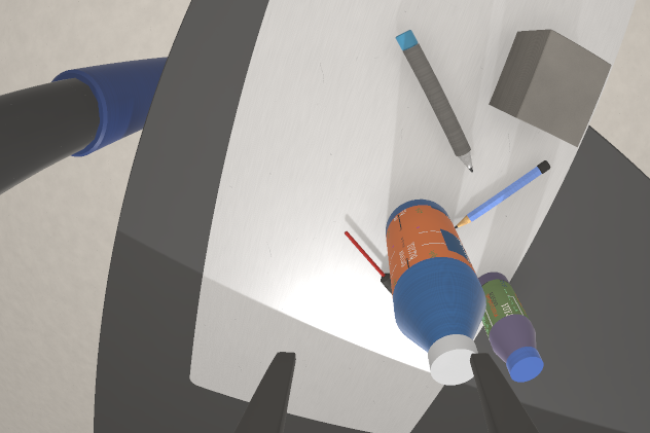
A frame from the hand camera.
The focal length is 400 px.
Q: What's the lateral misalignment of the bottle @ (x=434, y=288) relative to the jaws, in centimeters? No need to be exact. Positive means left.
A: -4
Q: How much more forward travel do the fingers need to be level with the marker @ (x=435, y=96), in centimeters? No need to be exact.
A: 23
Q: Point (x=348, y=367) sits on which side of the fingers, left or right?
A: left
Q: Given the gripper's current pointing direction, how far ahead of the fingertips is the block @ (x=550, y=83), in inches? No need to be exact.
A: 7
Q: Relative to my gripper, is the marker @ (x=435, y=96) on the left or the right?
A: right
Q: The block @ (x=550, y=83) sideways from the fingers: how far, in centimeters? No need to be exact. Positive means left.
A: -13
